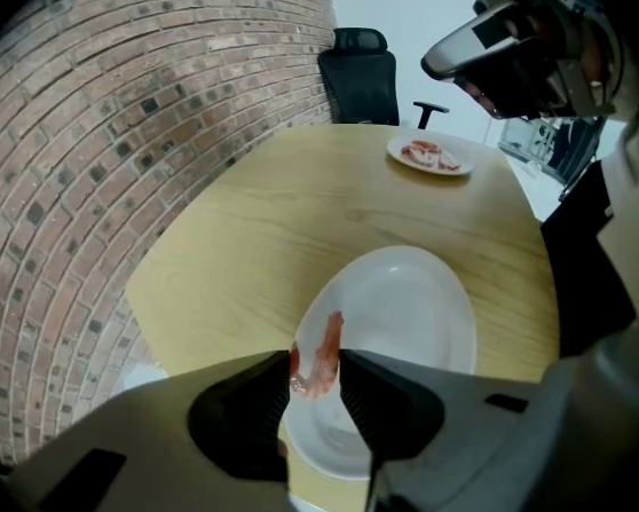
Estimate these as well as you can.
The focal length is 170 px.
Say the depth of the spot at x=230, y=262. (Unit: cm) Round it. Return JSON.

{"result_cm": 19}

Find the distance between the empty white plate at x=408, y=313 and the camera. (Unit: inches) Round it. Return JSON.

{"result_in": 5}

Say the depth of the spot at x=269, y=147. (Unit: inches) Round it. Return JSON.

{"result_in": 16}

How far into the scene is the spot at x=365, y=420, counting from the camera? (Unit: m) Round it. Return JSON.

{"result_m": 0.06}

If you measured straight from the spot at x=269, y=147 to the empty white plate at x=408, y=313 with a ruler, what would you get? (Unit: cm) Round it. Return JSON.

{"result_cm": 48}

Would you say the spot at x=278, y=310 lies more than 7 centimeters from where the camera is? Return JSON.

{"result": true}

